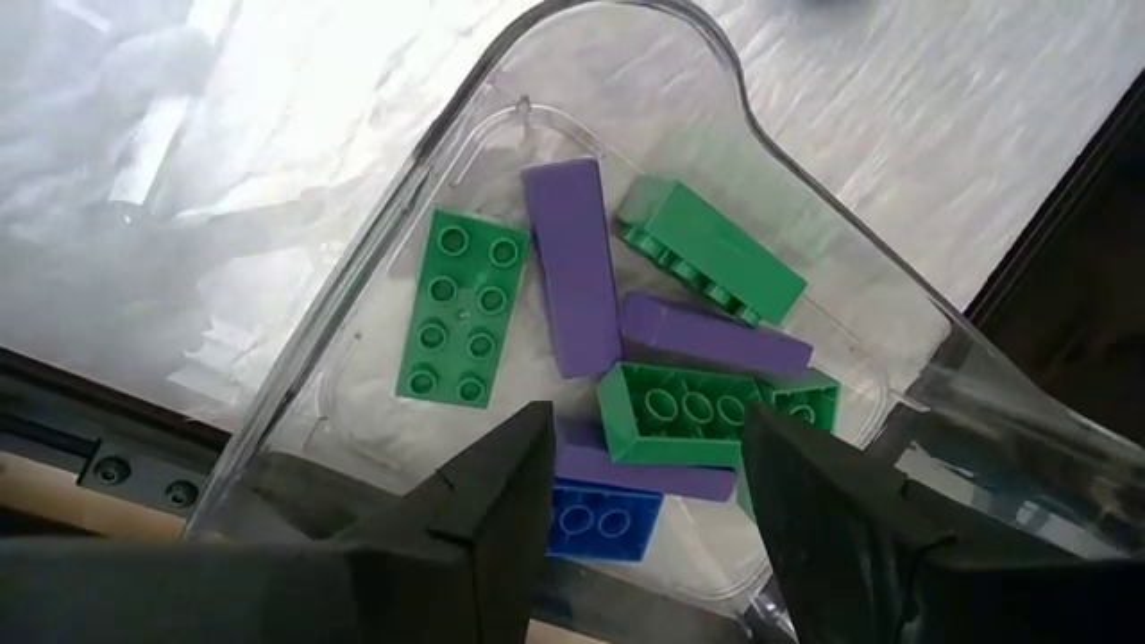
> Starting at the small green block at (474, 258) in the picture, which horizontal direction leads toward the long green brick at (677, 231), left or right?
Right.
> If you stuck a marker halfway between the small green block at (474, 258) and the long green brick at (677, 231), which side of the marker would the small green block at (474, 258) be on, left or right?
Left.
